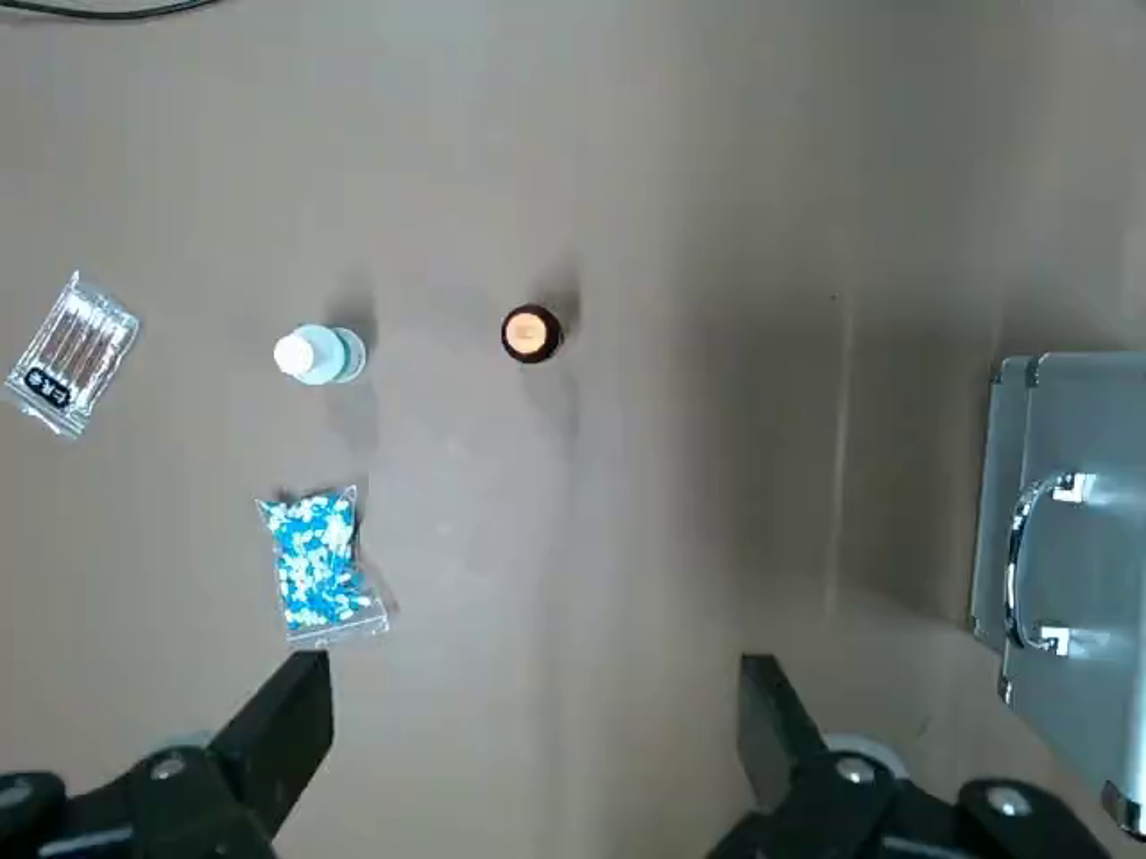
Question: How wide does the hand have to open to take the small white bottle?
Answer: 1.7 inches.

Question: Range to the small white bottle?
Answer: 20.2 inches.

